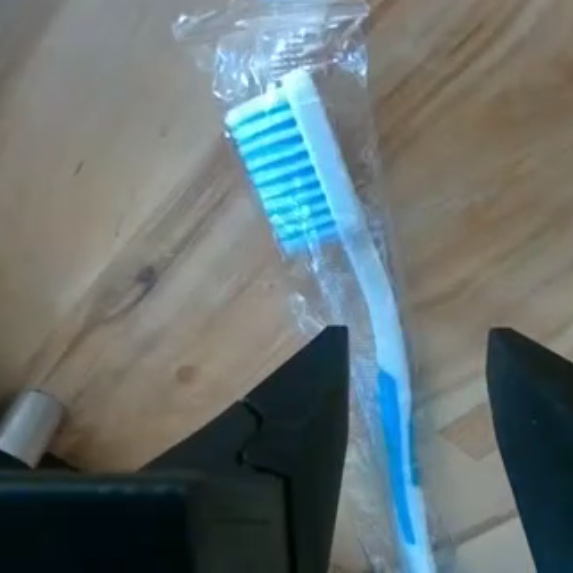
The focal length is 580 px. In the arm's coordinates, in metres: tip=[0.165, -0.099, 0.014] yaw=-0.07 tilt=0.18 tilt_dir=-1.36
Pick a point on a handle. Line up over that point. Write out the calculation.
Handle: pixel (391, 422)
Spot straight below the gripper: (405, 319)
Gap right in the image ≈ -0.002 m
Gap up in the image ≈ -0.030 m
Image right, in the arm's axes = (cos(yaw), sin(yaw)) = (cos(-0.07), sin(-0.07)) = (0.998, -0.070)
Image up, in the arm's axes = (-sin(yaw), cos(yaw)) = (0.070, 0.998)
Move = gap right × image right + gap up × image up = -0.002 × (0.998, -0.070) + (-0.030) × (0.070, 0.998) = (-0.004, -0.030) m
Target = tip + move = (0.165, -0.099) + (-0.004, -0.030) = (0.161, -0.129) m
Distance to move = √((-0.004)² + (-0.030)²) = 0.030 m
Lined up before moving (within 0.02 m)? 0.030 ≥ 0.02, so no
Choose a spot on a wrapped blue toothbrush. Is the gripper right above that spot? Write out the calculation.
Wrapped blue toothbrush: pixel (318, 236)
Spot straight below the gripper: (405, 319)
Gap right in the image ≈ -0.016 m
Gap up in the image ≈ 0.020 m
Image right, in the arm's axes = (cos(yaw), sin(yaw)) = (cos(-0.07), sin(-0.07)) = (0.998, -0.070)
Image up, in the arm's axes = (-sin(yaw), cos(yaw)) = (0.070, 0.998)
Move = gap right × image right + gap up × image up = -0.016 × (0.998, -0.070) + 0.020 × (0.070, 0.998) = (-0.015, 0.021) m
Target = tip + move = (0.165, -0.099) + (-0.015, 0.021) = (0.150, -0.078) m
Distance to move = √((-0.015)² + 0.021²) = 0.026 m
Lined up (within 0.02 m)? 0.026 ≥ 0.02, so no
